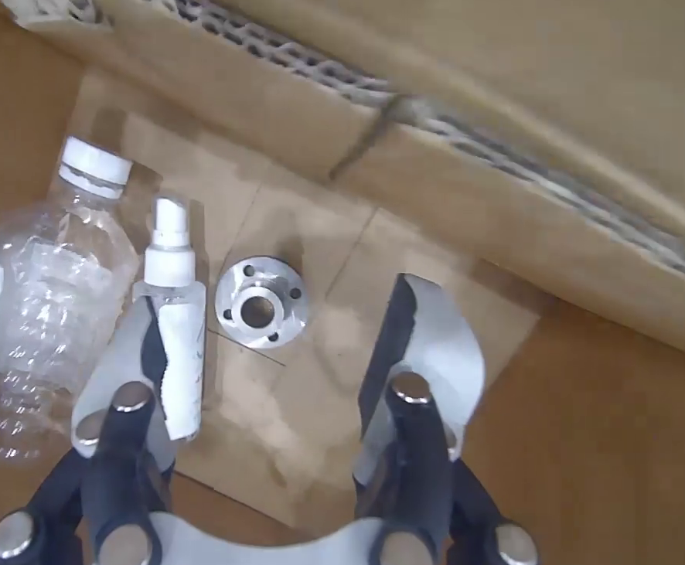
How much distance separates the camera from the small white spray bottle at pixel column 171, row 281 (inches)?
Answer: 7.0in
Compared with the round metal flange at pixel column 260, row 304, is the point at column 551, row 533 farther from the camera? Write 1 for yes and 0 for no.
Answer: 0
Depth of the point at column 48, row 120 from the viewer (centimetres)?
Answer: 16.9cm
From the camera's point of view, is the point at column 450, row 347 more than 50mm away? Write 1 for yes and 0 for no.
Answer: 1
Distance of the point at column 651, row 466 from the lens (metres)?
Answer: 0.138m
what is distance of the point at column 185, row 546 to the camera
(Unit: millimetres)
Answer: 55mm
